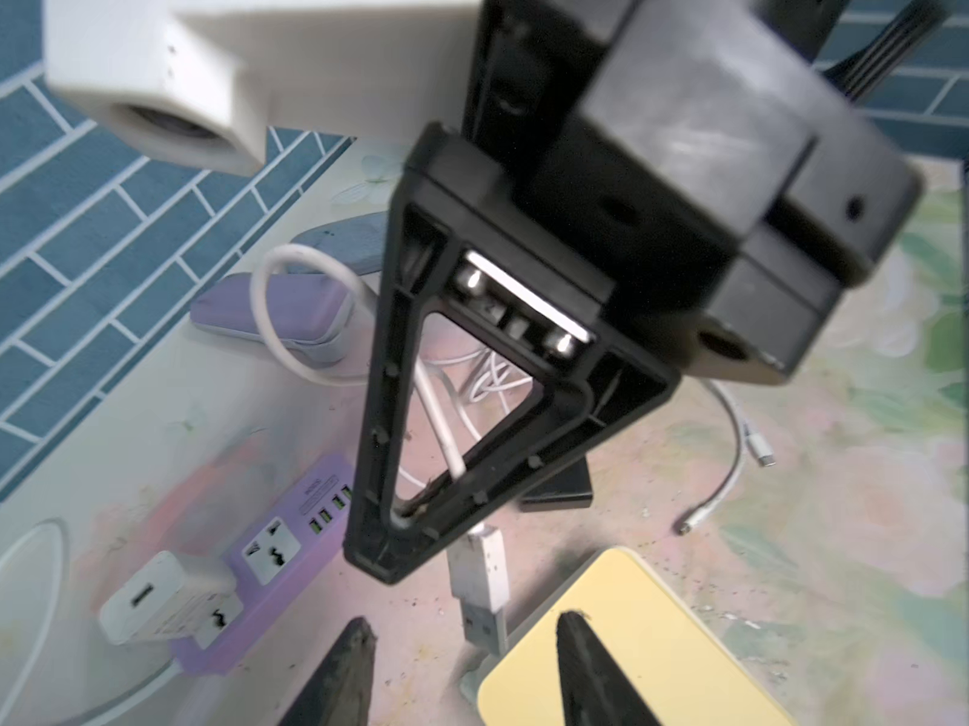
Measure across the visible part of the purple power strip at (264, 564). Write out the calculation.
Physical span ≈ 5.9 cm
Edge pixels: (236, 539), (297, 595)
Span in the image = √((297 - 236)² + (595 - 539)²) = 83 px
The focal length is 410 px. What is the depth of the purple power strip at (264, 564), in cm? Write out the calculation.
Depth = focal length · physical span / span in the image = 410 · 5.9 / 83 = 29.1 cm
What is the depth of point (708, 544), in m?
0.282
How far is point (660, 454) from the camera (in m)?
0.316
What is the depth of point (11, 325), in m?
0.348
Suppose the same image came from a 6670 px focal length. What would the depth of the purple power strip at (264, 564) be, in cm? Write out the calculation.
Depth = focal length · physical span / span in the image = 6670 · 5.9 / 83 = 474.1 cm
